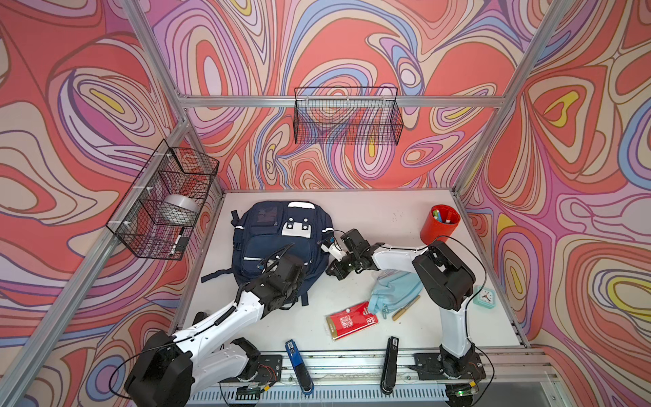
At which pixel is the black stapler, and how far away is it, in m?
(390, 356), 0.744 m
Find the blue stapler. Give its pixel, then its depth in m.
(291, 346), 0.752 m
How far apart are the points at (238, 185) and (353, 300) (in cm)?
79.8
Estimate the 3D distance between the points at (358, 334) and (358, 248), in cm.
28.3
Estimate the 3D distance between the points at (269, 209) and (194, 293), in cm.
41.8
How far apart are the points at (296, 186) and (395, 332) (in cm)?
79.1
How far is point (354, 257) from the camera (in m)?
0.80
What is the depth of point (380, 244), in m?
0.75
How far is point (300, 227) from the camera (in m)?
0.98
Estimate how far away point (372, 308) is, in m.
0.82
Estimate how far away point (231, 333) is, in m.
0.51
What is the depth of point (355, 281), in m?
0.93
